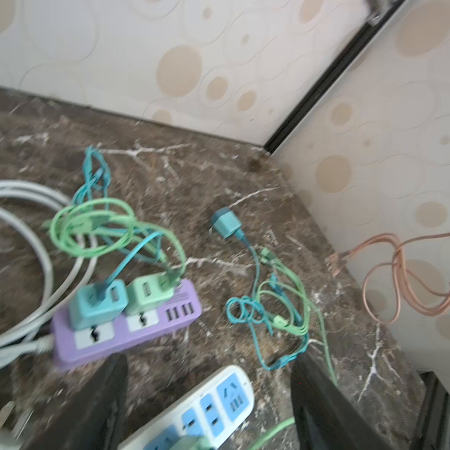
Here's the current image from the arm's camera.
**pointing at the white power strip seen at <202, 409>: required horizontal and vertical move
(in mm)**
3 millimeters to the left and 183 millimeters down.

**Robot self-check: advance 200 millimeters in gripper direction; still short of the white power strip seen at <202, 409>? (Y/N)**
N.

**On which side, left or right, of the fingers is the loose teal plug seen at <225, 226>?**
Right.

**I need to know whether the purple power strip seen at <124, 335> is less than 100 millimeters from the hand's fingertips. (Y/N)**
N.

**how much further does the gripper need to advance to be level with the loose teal plug seen at <225, 226>
(in mm)**
339 millimeters.

